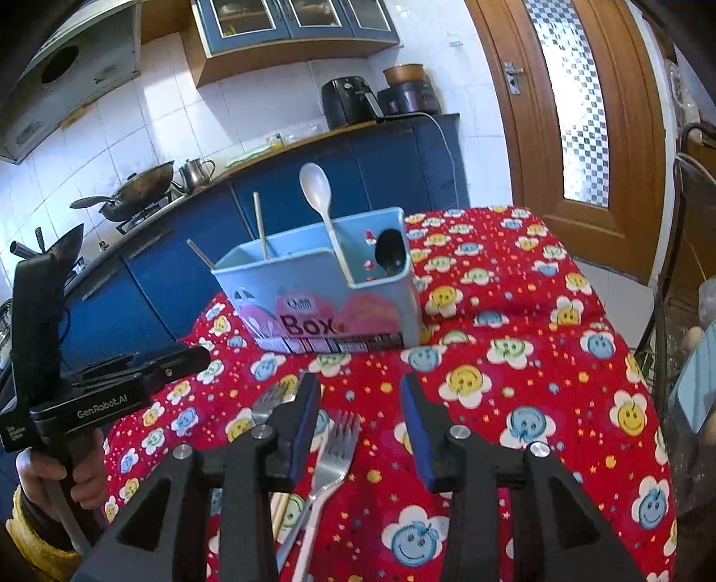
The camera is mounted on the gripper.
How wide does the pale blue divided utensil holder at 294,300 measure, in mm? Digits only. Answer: 125
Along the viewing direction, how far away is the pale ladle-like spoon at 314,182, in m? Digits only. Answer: 0.249
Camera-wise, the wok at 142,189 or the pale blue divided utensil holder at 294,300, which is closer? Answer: pale blue divided utensil holder
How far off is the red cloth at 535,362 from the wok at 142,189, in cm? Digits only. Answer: 102.5
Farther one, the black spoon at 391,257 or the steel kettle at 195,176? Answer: steel kettle
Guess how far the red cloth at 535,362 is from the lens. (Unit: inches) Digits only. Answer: 7.1
